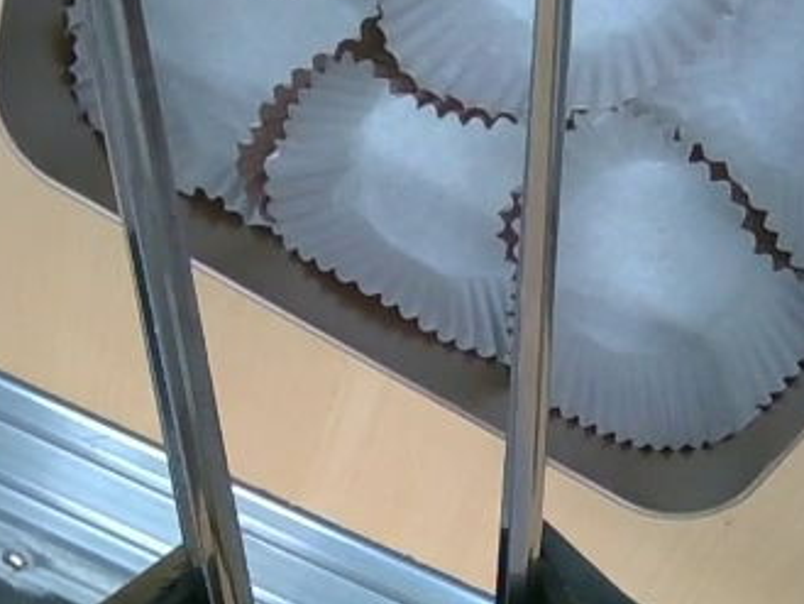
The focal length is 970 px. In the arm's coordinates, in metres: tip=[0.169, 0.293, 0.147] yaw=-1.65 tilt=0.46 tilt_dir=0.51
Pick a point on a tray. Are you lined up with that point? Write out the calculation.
Tray: pixel (656, 482)
Spot straight below the gripper: (491, 314)
Error right in the picture ≈ 0.041 m
Error up in the picture ≈ -0.030 m
Picture right, in the arm's axes = (cos(yaw), sin(yaw)) = (cos(-1.65), sin(-1.65)) = (-0.079, -0.997)
Picture up, in the arm's axes = (-sin(yaw), cos(yaw)) = (0.997, -0.079)
Move = error right × picture right + error up × picture up = 0.041 × (-0.079, -0.997) + (-0.030) × (0.997, -0.079) = (-0.033, -0.039) m
New position = tip + move = (0.169, 0.293) + (-0.033, -0.039) = (0.136, 0.254) m
Length of the move = √((-0.033)² + (-0.039)²) = 0.051 m
Lined up (within 0.02 m)? 0.051 ≥ 0.02, so no
